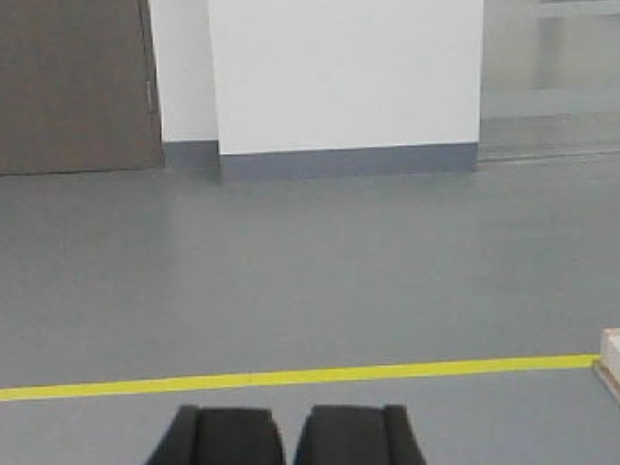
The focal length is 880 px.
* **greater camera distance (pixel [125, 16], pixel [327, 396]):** pixel [125, 16]
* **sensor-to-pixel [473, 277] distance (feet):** 8
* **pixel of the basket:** no basket in view
